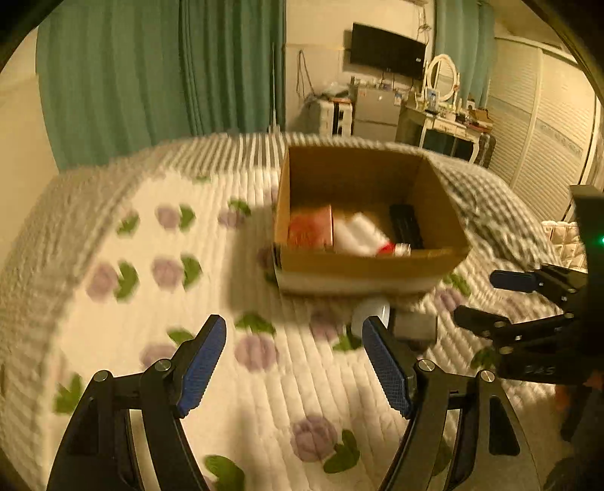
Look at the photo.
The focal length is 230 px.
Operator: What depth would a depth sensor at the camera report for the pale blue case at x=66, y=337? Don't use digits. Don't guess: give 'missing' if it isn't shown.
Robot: missing
Operator: I want to know how far the spot at pixel x=373, y=416 is from the camera. Don't use digits.
Robot: One hundred eighty-five millimetres
Operator: Is it the case that the spot at pixel x=327, y=127 lies farther from the camera than the spot at pixel x=189, y=293? Return a boolean.
Robot: True
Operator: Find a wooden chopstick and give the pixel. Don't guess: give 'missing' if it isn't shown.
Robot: missing
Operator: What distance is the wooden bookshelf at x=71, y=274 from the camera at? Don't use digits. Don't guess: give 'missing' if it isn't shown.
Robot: missing
Operator: Can you see the floral quilt? Return a boolean.
Robot: True
